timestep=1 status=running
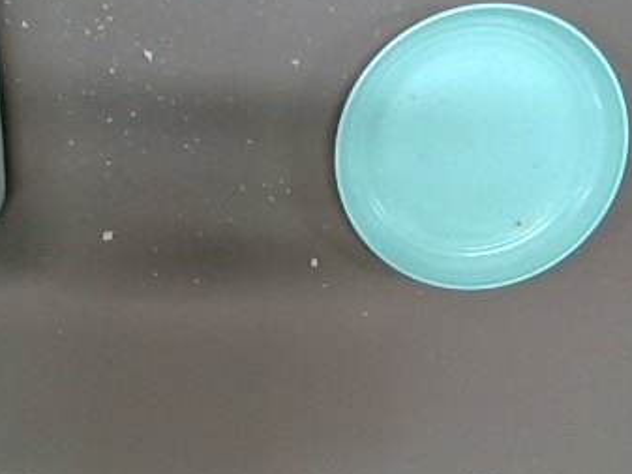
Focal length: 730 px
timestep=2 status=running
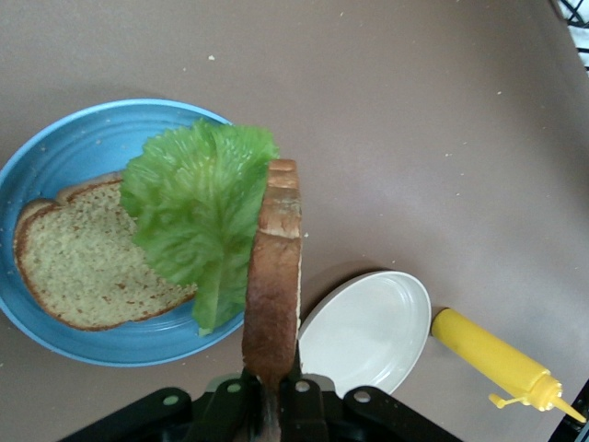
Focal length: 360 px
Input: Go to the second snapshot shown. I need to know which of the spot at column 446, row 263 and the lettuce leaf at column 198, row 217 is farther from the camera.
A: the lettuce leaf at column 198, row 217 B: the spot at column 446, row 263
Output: B
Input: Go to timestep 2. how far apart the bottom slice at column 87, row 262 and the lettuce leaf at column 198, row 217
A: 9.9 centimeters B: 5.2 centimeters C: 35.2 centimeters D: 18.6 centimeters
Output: A
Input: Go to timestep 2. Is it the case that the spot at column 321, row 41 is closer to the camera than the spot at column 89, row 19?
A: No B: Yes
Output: A
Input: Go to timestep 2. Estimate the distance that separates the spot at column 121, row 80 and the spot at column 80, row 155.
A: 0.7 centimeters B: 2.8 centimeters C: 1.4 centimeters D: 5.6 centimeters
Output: D
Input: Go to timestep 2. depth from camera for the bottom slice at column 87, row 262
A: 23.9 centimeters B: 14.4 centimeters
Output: A
